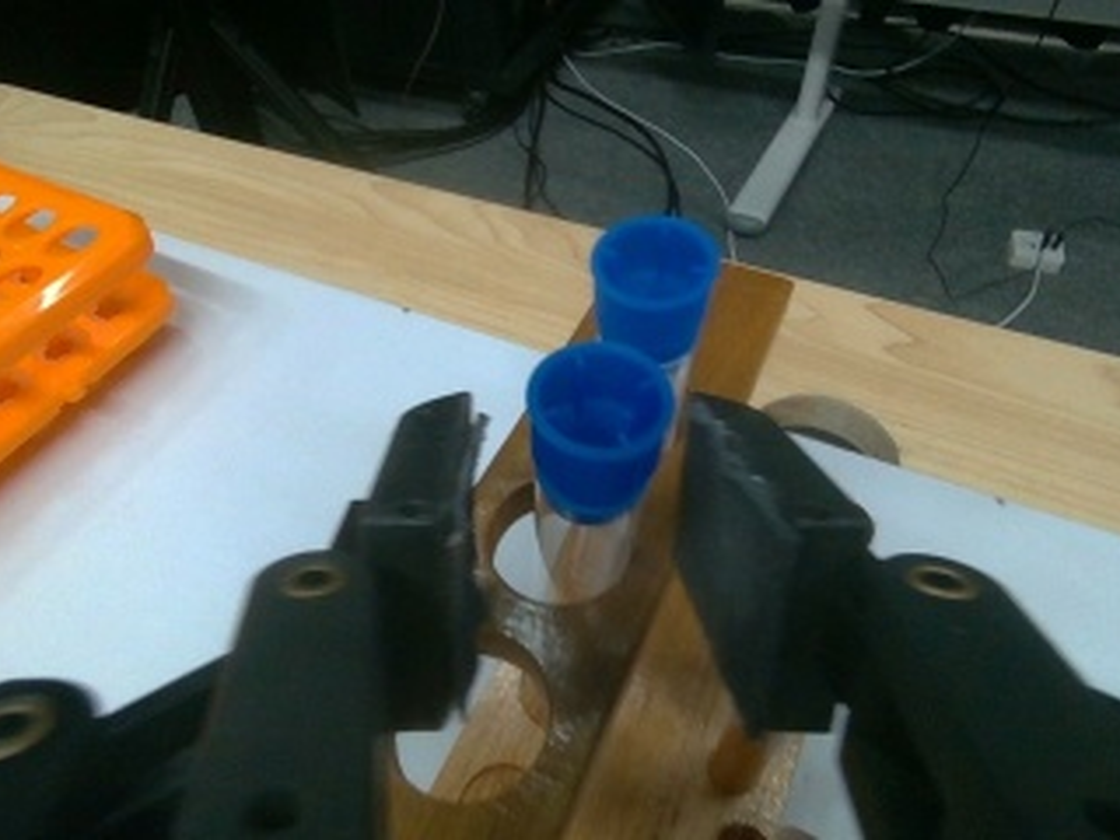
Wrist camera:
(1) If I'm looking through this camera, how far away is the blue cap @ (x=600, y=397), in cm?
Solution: Depth: 7.4 cm.
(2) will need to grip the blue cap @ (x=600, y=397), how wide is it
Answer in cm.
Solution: I'd put it at 1.2 cm.
